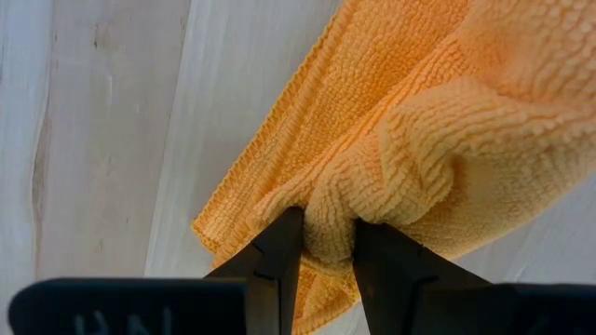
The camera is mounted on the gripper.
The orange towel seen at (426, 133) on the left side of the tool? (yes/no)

no

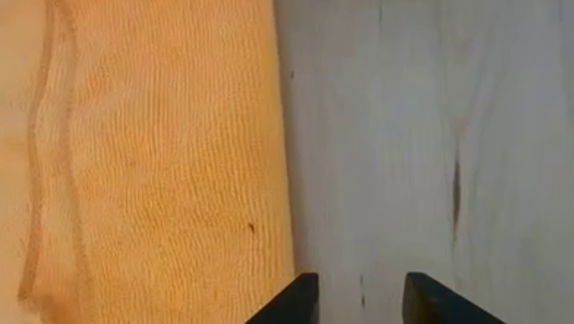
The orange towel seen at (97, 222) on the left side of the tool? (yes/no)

yes

